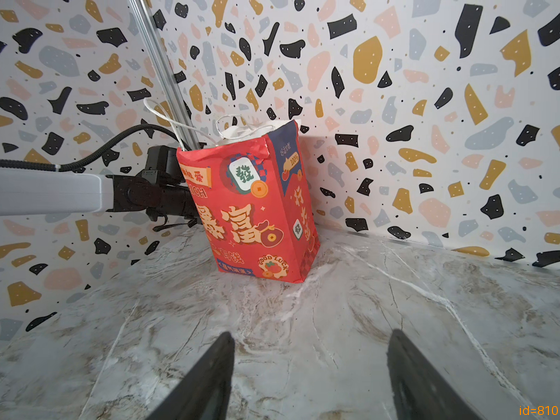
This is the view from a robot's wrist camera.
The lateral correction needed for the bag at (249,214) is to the left.
